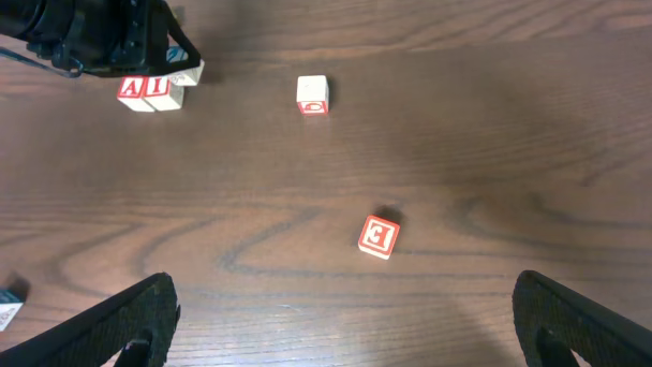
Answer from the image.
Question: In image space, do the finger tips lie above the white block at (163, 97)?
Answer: No.

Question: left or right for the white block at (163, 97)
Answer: Pretty sure it's left.

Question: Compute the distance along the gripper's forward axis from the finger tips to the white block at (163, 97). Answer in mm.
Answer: Approx. 314 millimetres.

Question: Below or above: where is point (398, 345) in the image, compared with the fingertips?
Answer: In the image, point (398, 345) is below the fingertips.

